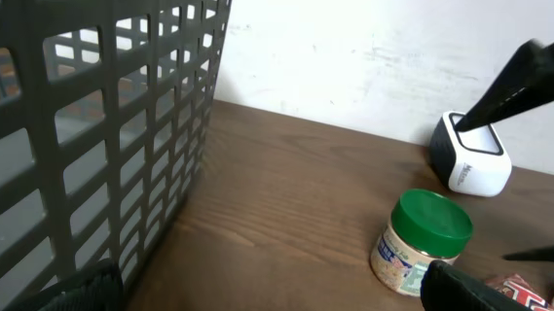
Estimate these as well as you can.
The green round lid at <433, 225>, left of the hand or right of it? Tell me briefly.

Right, as far as I can tell.

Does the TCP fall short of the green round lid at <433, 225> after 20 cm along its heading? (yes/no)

No.

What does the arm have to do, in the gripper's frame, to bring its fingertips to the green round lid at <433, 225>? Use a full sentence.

Shift 13.7 cm to the right, 8.8 cm down and 14.4 cm forward.

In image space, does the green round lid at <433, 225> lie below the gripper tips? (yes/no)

No.

